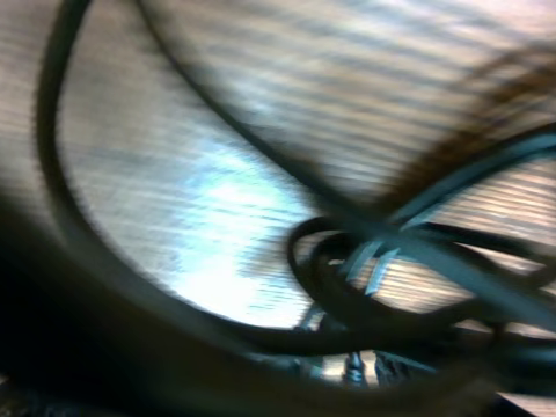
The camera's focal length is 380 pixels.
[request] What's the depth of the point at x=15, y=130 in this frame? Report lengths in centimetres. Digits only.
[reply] 10.1
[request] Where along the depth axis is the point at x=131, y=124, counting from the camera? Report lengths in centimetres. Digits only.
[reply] 10.1
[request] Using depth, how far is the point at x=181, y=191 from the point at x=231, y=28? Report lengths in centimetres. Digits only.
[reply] 5.1
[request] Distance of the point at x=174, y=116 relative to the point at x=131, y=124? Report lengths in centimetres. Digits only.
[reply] 1.3
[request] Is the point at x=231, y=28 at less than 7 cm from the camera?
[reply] no
